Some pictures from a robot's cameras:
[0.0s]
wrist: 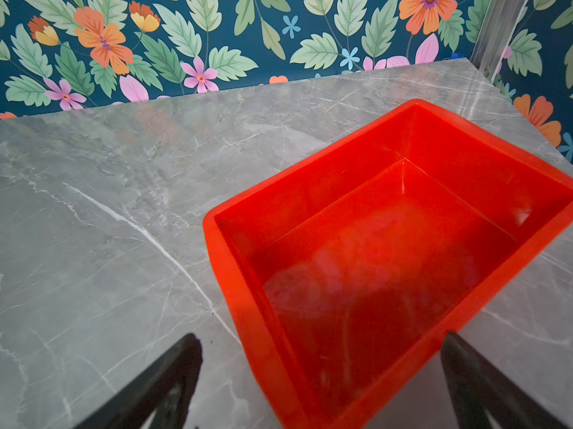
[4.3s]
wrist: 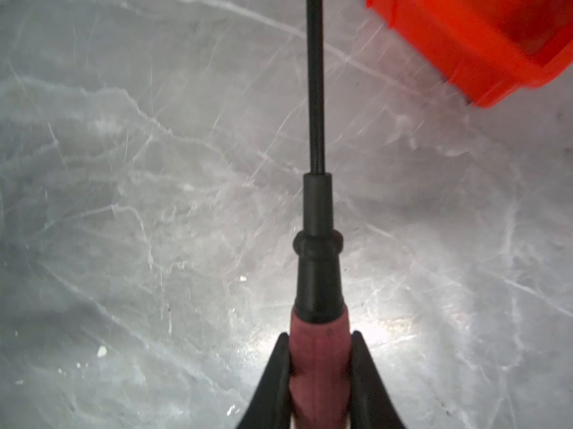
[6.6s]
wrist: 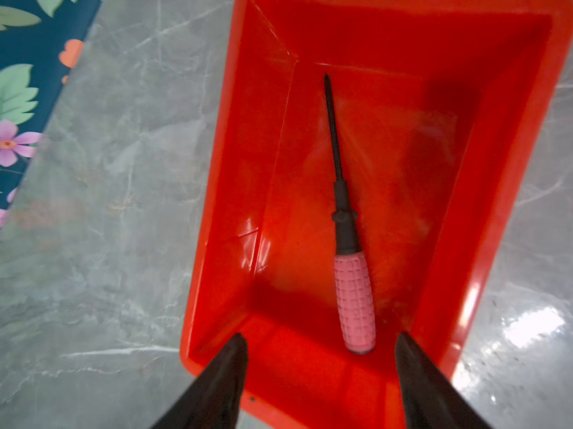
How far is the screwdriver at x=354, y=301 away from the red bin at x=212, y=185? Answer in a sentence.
The estimated distance from the red bin at x=212, y=185 to the screwdriver at x=354, y=301 is 10cm.

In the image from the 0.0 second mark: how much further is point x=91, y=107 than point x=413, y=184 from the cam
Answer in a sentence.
Relative to point x=413, y=184, point x=91, y=107 is further back by 26cm.

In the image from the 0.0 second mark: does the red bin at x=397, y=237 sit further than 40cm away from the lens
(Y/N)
N

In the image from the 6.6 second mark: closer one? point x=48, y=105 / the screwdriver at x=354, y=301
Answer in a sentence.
Comparing point x=48, y=105 and the screwdriver at x=354, y=301, the smaller distance from the camera belongs to the screwdriver at x=354, y=301.

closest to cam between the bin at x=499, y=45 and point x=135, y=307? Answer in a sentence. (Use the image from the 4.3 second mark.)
The nearer to the camera, of the bin at x=499, y=45 and point x=135, y=307, is the bin at x=499, y=45.

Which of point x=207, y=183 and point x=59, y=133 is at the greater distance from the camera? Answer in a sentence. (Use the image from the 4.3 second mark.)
Out of point x=207, y=183 and point x=59, y=133, the one further from the camera is point x=59, y=133.

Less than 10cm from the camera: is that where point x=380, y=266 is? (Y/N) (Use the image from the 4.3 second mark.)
N

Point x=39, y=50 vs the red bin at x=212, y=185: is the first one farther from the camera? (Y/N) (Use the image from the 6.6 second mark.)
Y

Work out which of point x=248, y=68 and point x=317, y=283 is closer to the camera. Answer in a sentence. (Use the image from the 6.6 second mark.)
Out of point x=248, y=68 and point x=317, y=283, closest to the camera is point x=248, y=68.

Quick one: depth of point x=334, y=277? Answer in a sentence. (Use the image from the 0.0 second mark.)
Along the camera's viewing axis, point x=334, y=277 is 18cm out.

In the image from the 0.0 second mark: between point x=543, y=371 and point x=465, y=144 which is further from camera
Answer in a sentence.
As for point x=543, y=371 and point x=465, y=144, the farther away is point x=465, y=144.

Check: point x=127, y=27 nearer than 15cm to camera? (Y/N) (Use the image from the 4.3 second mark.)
N

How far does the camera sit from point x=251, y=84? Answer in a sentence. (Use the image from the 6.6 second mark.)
The distance from the camera to point x=251, y=84 is 13cm.

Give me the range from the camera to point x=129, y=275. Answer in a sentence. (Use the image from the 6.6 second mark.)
In camera coordinates, point x=129, y=275 has a depth of 25cm.

